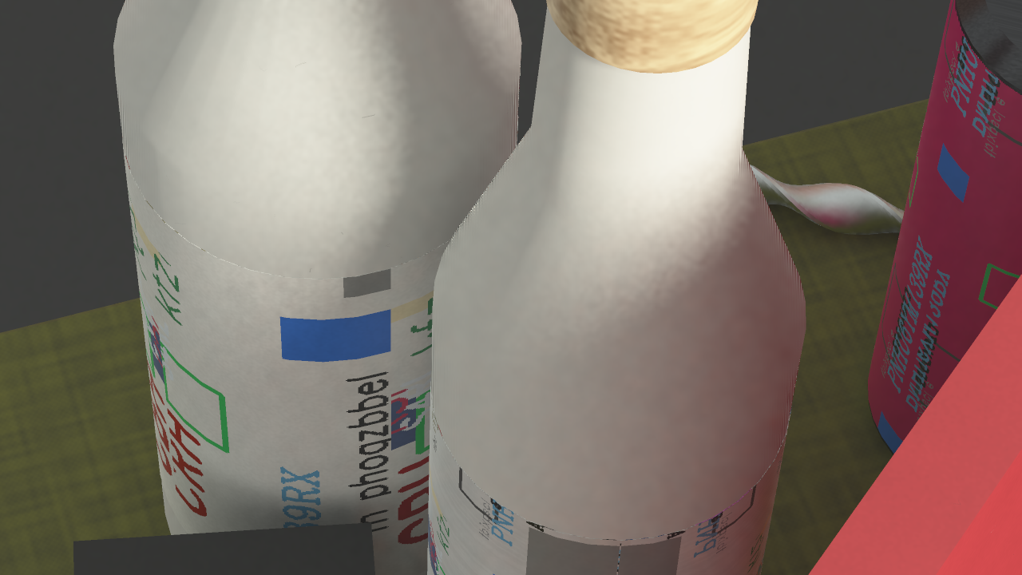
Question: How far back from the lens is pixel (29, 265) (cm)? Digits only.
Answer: 167.8

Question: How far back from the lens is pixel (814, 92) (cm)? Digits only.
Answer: 176.5

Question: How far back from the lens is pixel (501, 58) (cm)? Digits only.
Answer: 51.9

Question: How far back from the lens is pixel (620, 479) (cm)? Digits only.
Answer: 48.6

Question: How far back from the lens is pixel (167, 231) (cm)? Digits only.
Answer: 53.0

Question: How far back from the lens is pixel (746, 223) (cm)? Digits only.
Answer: 47.0

